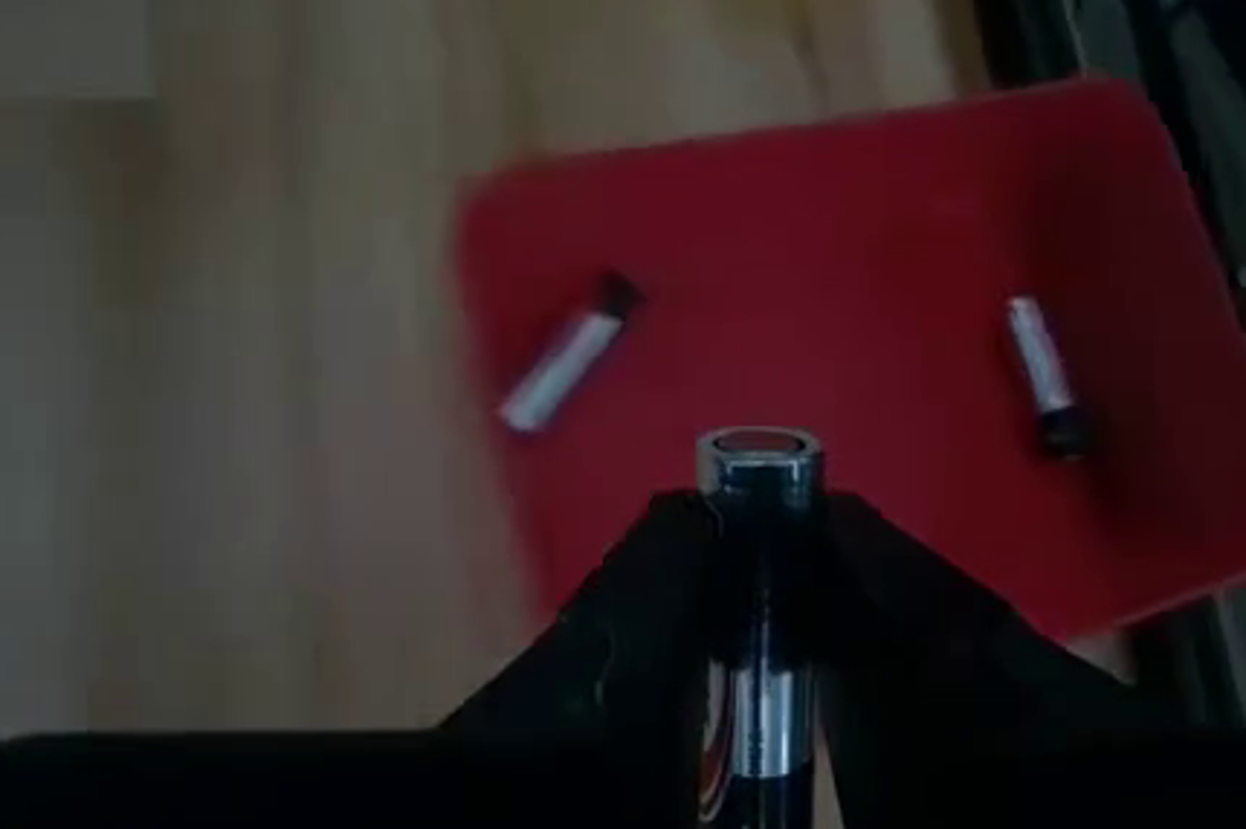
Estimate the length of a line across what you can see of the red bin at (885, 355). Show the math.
Real size ≈ 18.9 cm
Edges: (489, 444), (1243, 334)
Size in pixels = sqrt((1243 - 489)^2 + (444 - 334)^2) = 762 px
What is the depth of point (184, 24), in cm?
24.0
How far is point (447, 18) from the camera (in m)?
0.26
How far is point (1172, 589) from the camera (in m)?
0.23
